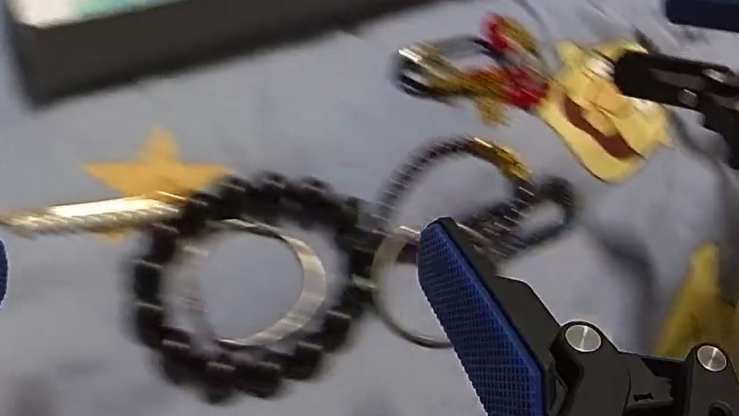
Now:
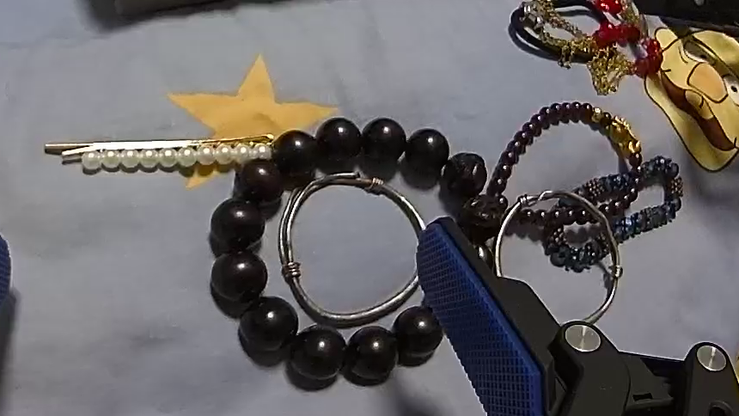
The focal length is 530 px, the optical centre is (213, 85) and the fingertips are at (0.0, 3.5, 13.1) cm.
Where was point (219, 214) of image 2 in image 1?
[133, 265]
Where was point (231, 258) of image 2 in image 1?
[143, 299]
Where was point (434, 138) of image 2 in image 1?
[316, 186]
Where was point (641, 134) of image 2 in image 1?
[530, 158]
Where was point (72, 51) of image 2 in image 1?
[6, 132]
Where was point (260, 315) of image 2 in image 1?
[166, 345]
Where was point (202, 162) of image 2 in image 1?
[118, 223]
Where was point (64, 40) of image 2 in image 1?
[0, 123]
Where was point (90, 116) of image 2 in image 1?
[22, 190]
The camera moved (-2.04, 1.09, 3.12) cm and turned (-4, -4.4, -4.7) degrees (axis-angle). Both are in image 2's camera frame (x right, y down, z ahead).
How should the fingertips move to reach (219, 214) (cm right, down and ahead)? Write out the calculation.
In image 1: (133, 265)
Lens distortion: too large to triangulate
Depth ≈ 13.9 cm
Right of the camera = (x - centre x) · depth / focal length = (219 - 213) · 13.9 / 530 = 0.2 cm
Down from the camera = (y - centre y) · depth / focal length = (214 - 85) · 13.9 / 530 = 3.4 cm
From the fingertips = (right, down, depth) - fingertips = (0.2, 3.4, 13.9) - (0.0, 3.5, 13.1) = (0.2, -0.1, 0.8) cm
Between the fingers? maybe
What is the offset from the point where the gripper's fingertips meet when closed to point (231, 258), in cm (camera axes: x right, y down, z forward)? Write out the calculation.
In image 1: (143, 299)
Lens distortion: too large to triangulate
Depth ≈ 13.1 cm
Right of the camera = (x - centre x) · depth / focal length = (231 - 213) · 13.1 / 530 = 0.4 cm
Down from the camera = (y - centre y) · depth / focal length = (258 - 85) · 13.1 / 530 = 4.3 cm
From the fingertips = (right, down, depth) - fingertips = (0.4, 4.3, 13.1) - (0.0, 3.5, 13.1) = (0.4, 0.8, 0.0) cm
Between the fingers? yes
